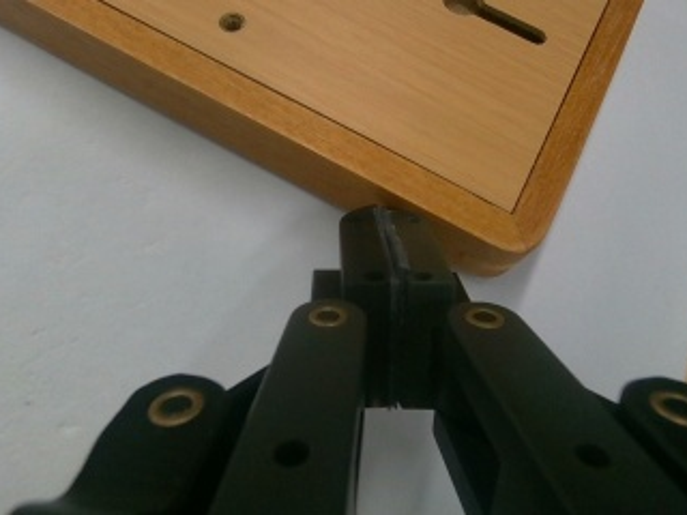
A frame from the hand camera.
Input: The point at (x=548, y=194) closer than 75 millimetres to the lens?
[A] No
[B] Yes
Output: [A]
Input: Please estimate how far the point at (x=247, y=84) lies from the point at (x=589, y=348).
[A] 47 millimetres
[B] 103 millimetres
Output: [B]
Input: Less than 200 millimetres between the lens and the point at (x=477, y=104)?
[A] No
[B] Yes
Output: [B]
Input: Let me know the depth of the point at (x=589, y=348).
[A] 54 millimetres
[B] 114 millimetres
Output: [B]
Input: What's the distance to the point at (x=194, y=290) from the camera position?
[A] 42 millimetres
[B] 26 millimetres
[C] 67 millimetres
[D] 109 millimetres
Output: [D]
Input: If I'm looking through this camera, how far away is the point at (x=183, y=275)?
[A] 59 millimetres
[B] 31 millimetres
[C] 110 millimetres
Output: [C]
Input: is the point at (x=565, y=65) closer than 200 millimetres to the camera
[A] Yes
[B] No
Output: [A]
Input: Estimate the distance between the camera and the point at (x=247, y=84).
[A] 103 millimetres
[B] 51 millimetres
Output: [A]
